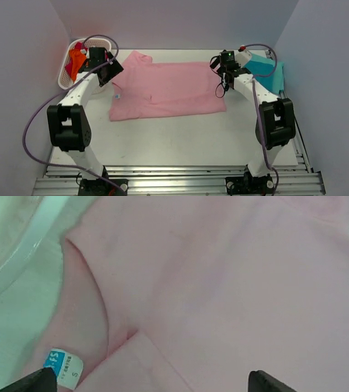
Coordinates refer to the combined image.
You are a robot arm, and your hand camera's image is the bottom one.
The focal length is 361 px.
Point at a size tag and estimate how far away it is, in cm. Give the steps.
Pixel: (62, 366)
Endpoints: (45, 361), (80, 376)
Apparent size = sqrt((80 - 45)^2 + (376 - 361)^2) = 38 px
Physical size: about 2.7 cm
Distance = focal length * physical size / apparent size = 361 * 2.7 / 38 = 25.7 cm
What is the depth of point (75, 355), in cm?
26.7
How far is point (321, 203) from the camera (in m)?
0.322
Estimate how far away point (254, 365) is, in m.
0.326
